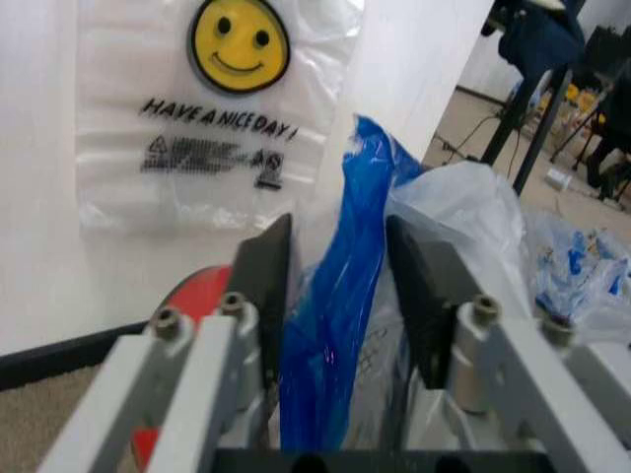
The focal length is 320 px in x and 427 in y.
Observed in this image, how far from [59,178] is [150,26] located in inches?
6.71

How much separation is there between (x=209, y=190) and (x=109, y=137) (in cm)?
12.9

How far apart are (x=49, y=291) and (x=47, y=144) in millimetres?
160

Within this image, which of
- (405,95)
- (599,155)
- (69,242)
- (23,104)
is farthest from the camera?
(599,155)

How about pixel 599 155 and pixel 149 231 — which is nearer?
pixel 149 231

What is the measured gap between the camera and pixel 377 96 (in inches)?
21.95

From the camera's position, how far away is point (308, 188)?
502 millimetres

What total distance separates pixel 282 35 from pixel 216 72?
0.091 meters

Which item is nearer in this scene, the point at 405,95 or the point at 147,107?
the point at 147,107

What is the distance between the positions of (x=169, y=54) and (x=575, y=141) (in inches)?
168.03

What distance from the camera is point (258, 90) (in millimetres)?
411

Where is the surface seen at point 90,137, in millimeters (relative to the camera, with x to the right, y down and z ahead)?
(-222, -77, 314)

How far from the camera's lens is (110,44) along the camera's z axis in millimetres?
289

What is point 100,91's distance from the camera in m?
0.301

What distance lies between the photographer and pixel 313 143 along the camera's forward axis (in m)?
0.471

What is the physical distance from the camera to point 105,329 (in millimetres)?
488

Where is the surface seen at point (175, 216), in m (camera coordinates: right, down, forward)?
(-0.179, -0.023, 0.411)

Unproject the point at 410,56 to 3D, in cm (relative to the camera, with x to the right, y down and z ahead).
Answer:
(16.9, -24.0, 55.2)

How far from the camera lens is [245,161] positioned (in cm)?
44.7

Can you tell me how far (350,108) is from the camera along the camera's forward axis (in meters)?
0.536

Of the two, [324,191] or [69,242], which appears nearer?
[69,242]

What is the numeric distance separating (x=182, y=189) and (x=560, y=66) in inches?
44.12

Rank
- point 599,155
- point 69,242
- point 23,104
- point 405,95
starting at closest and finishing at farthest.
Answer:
1. point 23,104
2. point 69,242
3. point 405,95
4. point 599,155
